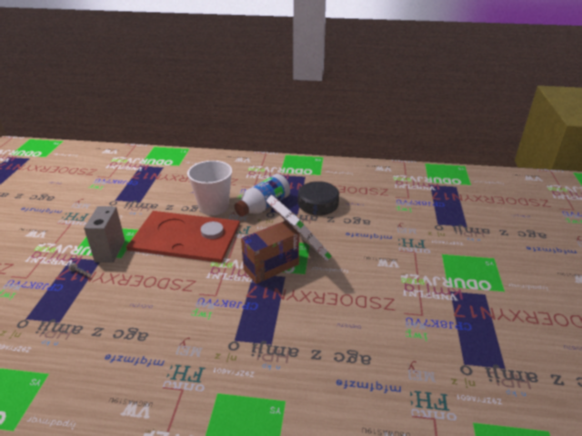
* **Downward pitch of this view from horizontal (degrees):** 36
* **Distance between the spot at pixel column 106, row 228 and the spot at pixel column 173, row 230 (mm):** 135
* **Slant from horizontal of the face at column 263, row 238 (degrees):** 0
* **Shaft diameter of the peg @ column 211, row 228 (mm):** 41
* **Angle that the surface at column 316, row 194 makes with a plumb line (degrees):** 90
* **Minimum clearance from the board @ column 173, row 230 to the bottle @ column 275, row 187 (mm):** 10
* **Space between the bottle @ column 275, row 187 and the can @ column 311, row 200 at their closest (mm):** 19
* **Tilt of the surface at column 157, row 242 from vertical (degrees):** 90
